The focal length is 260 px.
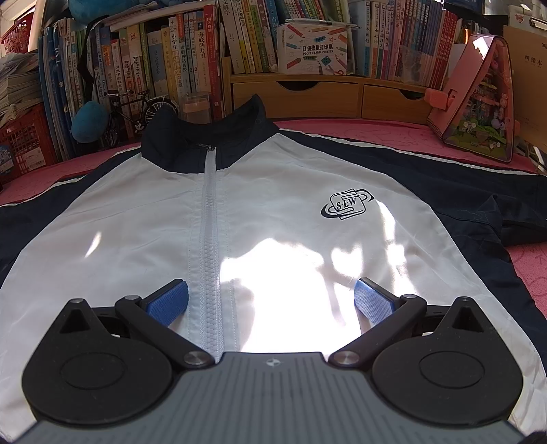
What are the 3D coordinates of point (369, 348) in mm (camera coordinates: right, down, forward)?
(27, 36, 62)

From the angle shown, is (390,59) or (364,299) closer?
(364,299)

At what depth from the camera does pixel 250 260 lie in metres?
0.154

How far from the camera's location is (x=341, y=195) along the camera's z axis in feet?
0.641

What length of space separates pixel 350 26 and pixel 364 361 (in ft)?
1.584

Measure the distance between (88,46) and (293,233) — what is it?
486 millimetres

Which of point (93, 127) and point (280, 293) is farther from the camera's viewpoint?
point (93, 127)

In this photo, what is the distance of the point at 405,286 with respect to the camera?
13.1 centimetres

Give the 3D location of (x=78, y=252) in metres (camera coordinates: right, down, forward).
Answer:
(-0.155, 0.024, 0.158)

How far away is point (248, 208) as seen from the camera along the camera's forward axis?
19.8cm

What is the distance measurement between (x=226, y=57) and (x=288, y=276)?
379 mm

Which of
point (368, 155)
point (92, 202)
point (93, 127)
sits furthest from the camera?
point (93, 127)

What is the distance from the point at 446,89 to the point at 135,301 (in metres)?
0.569

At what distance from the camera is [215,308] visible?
0.424ft

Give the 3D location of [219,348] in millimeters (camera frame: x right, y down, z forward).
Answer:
(-27, 63, 114)

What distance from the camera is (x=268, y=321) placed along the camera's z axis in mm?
124

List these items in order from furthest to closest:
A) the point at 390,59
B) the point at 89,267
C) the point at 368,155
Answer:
the point at 390,59 > the point at 368,155 > the point at 89,267

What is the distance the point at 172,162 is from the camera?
0.269 m

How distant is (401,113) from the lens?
1.408 feet

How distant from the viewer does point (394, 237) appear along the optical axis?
0.158 meters

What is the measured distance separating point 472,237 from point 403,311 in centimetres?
13.4

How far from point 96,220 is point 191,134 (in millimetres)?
195

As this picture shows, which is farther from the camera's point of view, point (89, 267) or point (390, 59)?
point (390, 59)
